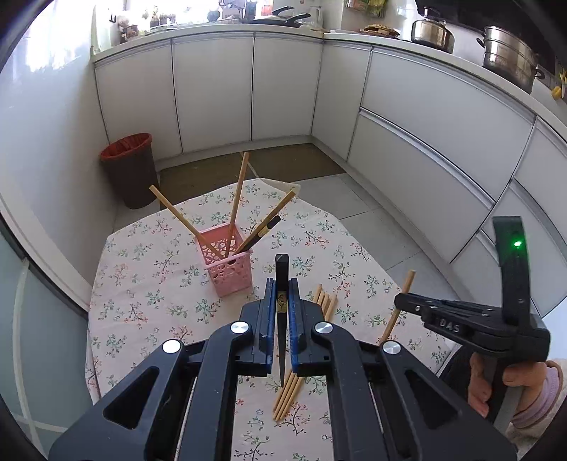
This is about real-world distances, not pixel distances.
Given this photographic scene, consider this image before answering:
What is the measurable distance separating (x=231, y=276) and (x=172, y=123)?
3.222 feet

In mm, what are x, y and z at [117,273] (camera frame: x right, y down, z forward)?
(-362, 91, 368)

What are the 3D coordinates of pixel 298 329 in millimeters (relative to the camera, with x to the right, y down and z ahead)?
(6, 37, 78)

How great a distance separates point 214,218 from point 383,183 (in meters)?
0.772

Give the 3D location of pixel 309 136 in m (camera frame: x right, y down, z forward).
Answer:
(0.174, -0.636, 1.356)

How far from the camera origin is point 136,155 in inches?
28.09

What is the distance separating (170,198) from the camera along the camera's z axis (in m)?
0.938

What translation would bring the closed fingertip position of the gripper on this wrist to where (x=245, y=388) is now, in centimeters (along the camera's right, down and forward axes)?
(-5.7, 20.0, 13.3)

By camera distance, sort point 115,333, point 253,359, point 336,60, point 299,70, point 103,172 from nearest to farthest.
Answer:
point 253,359 → point 115,333 → point 103,172 → point 336,60 → point 299,70

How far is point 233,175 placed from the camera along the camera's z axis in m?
1.085

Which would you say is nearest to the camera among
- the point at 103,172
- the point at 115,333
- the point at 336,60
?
the point at 115,333

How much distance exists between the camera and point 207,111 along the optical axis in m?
0.959

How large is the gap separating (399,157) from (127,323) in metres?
1.023

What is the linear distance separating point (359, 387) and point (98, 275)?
540 millimetres

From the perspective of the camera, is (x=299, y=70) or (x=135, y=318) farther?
(x=299, y=70)

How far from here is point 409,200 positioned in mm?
800

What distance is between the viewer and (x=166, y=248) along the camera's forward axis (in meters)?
0.426

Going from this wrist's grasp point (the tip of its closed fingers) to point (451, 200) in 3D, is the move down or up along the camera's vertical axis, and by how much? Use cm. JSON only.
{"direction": "up", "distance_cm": 14.7}

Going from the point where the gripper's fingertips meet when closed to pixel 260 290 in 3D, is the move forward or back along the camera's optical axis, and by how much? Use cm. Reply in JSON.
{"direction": "forward", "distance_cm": 25.6}

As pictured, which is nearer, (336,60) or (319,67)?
(336,60)

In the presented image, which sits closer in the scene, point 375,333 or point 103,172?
point 375,333

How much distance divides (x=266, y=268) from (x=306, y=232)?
13.1 cm

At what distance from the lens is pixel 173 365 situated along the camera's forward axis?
5.6cm

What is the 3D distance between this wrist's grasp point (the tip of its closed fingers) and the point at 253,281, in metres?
0.280

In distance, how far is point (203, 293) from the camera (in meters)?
0.371

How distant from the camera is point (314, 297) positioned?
0.377m

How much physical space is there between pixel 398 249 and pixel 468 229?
325 millimetres
